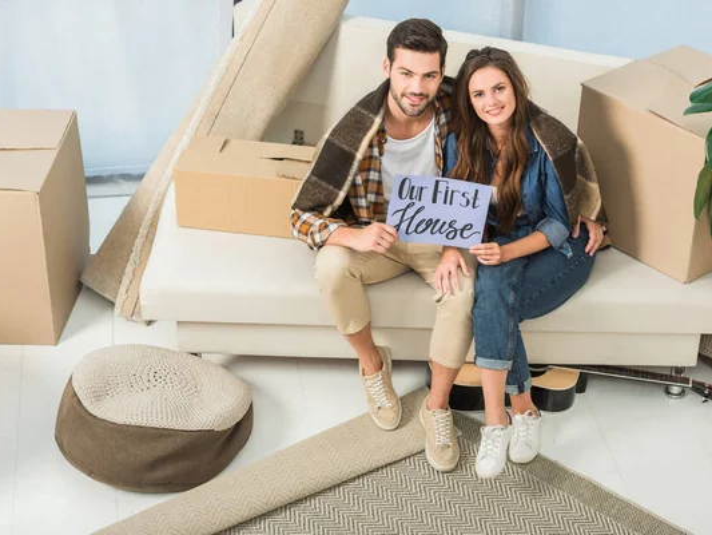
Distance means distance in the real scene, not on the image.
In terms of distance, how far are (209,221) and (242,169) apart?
15 cm

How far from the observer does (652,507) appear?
2.30 m

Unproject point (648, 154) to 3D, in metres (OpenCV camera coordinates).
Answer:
(0.65, -0.25, 2.49)

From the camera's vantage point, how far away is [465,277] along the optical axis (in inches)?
93.4

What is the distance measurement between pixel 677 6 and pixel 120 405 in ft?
6.67

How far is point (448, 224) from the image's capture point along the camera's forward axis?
2358 mm

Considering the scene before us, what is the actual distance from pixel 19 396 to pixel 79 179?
0.64 m

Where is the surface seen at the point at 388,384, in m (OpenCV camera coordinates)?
(0.07, 0.26, 2.51)

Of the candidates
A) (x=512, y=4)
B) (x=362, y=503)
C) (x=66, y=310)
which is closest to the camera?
(x=362, y=503)

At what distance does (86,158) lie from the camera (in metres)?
3.39

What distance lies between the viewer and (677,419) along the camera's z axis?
2.57m

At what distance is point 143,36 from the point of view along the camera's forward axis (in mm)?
3228

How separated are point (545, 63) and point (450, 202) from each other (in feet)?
2.57

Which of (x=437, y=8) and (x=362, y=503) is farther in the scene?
(x=437, y=8)

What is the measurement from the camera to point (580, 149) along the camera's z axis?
2451 millimetres

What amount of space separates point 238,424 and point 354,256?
44 cm

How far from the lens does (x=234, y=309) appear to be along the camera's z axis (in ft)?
8.18

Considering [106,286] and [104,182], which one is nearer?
[106,286]

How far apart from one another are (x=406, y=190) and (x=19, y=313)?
1.02 meters

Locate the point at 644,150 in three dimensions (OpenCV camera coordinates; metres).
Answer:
(0.64, -0.26, 2.50)

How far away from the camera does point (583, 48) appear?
343cm

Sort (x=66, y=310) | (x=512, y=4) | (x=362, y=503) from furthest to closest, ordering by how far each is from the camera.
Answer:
(x=512, y=4), (x=66, y=310), (x=362, y=503)

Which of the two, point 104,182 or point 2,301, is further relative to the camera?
point 104,182
